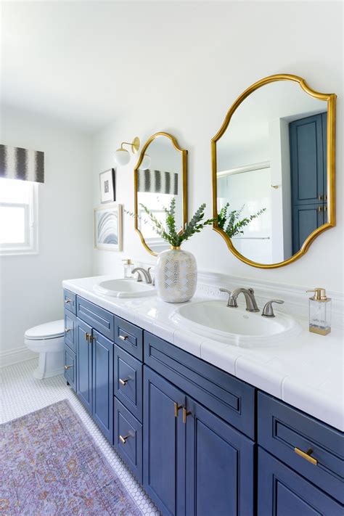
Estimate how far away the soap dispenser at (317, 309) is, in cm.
106.4
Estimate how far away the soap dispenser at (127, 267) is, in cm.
227.1
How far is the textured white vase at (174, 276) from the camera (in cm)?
153.1
